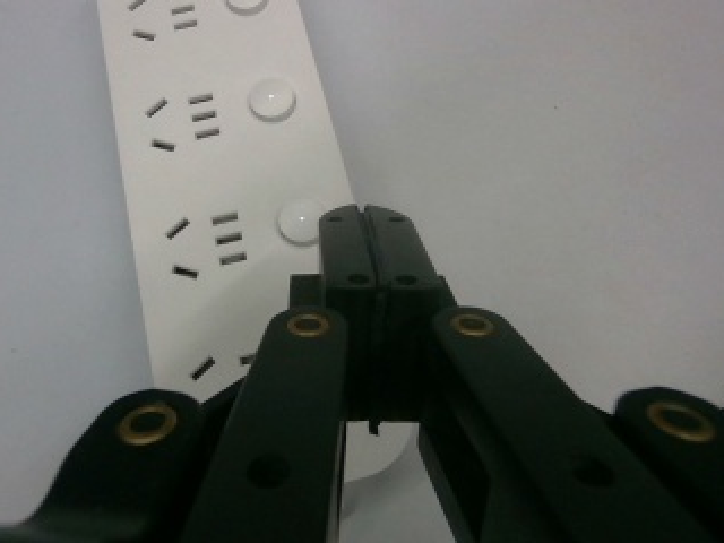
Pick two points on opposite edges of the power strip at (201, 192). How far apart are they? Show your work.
Real span ≈ 6.8 cm
Edges: (126, 204), (341, 171)
Span in pixels = √((341 − 126)² + (204 − 171)²) = 218 px
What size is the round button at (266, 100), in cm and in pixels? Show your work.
Real span ≈ 1.5 cm
Edges: (250, 100), (295, 100)
Span in pixels = 295 − 250 = 45 px
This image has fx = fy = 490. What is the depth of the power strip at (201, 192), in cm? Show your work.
Distance from the camera = focal length × real span / span in pixels = 490 × 6.8 / 218 = 15.3 cm
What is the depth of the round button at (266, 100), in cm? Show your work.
Distance from the camera = focal length × real span / span in pixels = 490 × 1.5 / 45 = 16.3 cm
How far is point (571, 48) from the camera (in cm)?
19.8
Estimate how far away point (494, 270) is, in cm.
17.5
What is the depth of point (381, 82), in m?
0.196
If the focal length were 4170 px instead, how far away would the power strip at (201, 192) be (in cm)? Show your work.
Distance from the camera = focal length × real span / span in pixels = 4170 × 6.8 / 218 = 130.1 cm
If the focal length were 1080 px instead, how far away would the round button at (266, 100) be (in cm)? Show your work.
Distance from the camera = focal length × real span / span in pixels = 1080 × 1.5 / 45 = 36.0 cm
